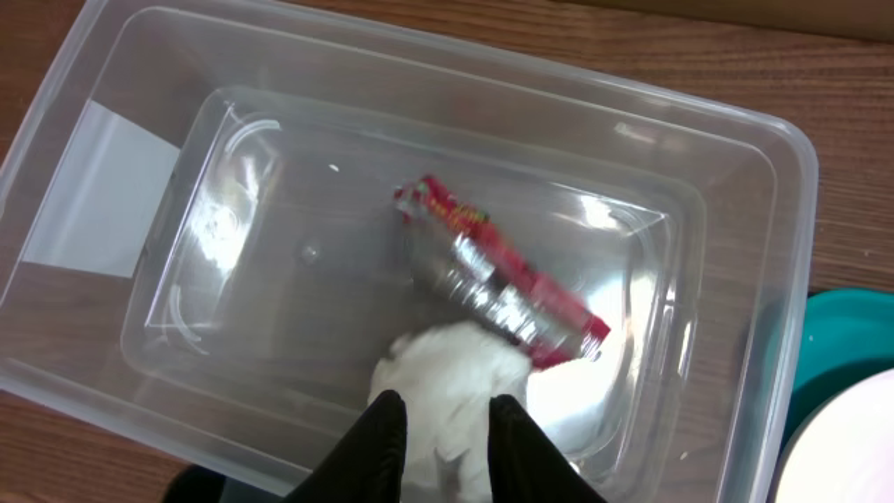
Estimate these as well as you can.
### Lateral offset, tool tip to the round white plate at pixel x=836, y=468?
Right: 20.3 cm

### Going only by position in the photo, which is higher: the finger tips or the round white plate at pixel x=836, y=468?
The finger tips

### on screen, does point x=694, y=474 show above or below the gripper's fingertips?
Below

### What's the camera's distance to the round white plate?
23.5 cm

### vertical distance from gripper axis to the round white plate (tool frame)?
Down: 13.2 cm

